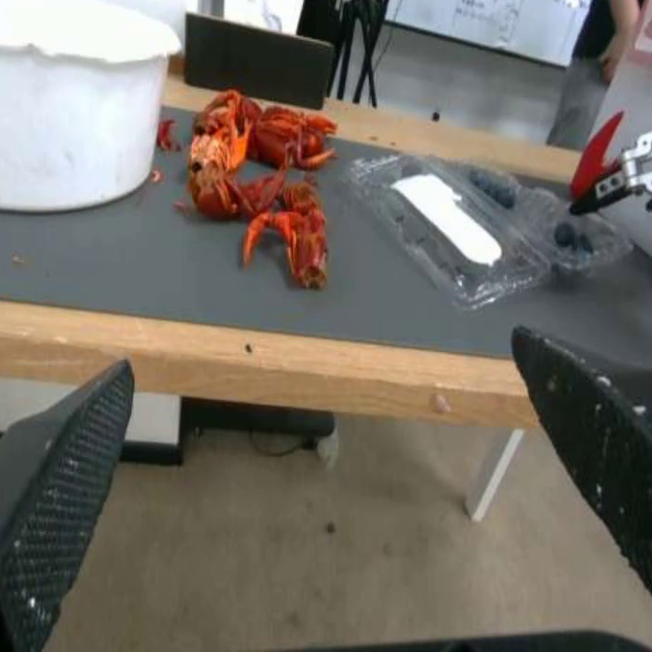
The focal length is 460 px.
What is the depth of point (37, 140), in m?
0.296
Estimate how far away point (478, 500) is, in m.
1.251
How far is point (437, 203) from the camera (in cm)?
42.1
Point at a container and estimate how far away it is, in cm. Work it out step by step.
Position in the image: (489, 227)
Opposite edges: (354, 190), (573, 275)
Span in the image = sqrt((573 - 354)**2 + (275 - 190)**2) = 235 px
Real span ~ 21.8 cm
Depth = focal length * real span / span in the image = 460 * 21.8 / 235 = 42.7 cm
